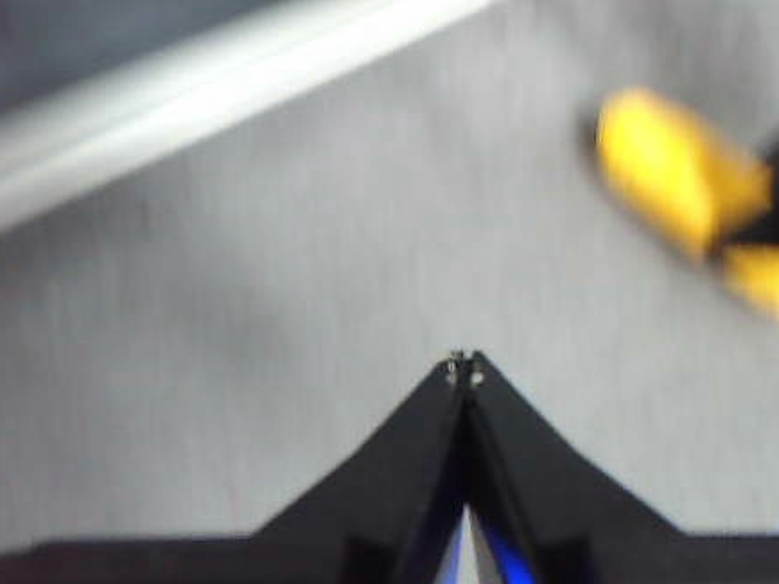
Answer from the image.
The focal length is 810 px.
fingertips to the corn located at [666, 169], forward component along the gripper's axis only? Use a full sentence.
The forward offset of the corn located at [666, 169] from the gripper's fingertips along the gripper's axis is 25.3 cm.
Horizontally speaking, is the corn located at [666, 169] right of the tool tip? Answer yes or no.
yes
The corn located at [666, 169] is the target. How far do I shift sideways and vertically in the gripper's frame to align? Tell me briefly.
It's 9.2 cm right and 4.1 cm down.
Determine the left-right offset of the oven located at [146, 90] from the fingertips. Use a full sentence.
Measured left/right from the fingertips, the oven located at [146, 90] sits 10.9 cm left.
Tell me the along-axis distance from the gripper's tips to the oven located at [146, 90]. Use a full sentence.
Looking down the gripper's axis, the fingertips are behind the oven located at [146, 90] by 17.1 cm.
